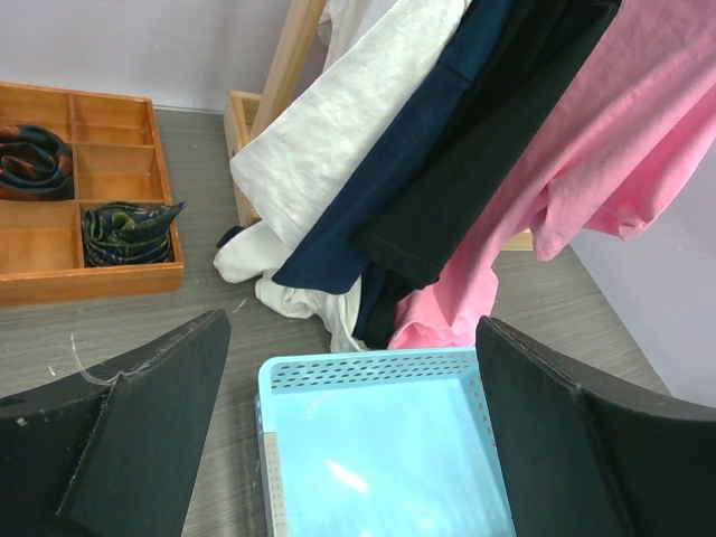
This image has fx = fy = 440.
<question>How far is the blue basket located at (376, 444) from the end effector fingertips? [millimetres]</question>
<answer>around 367 millimetres</answer>
